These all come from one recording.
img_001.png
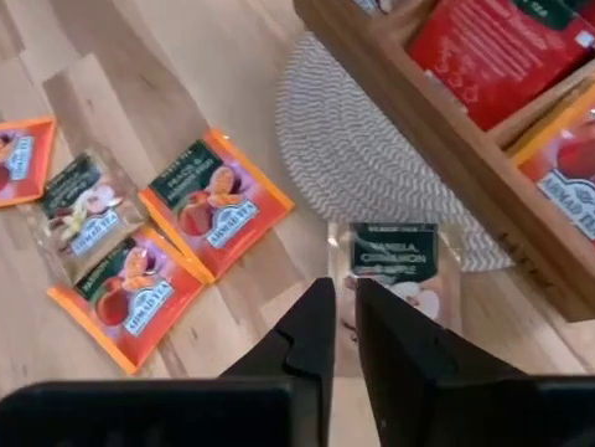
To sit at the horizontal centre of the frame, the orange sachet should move right.
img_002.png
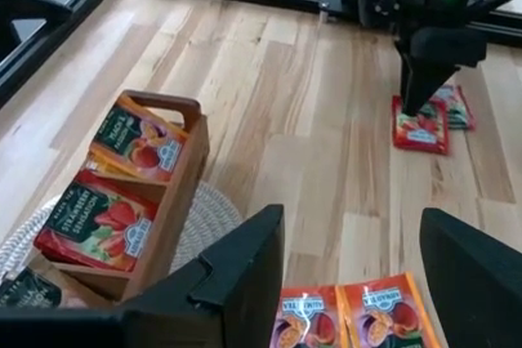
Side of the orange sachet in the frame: right.
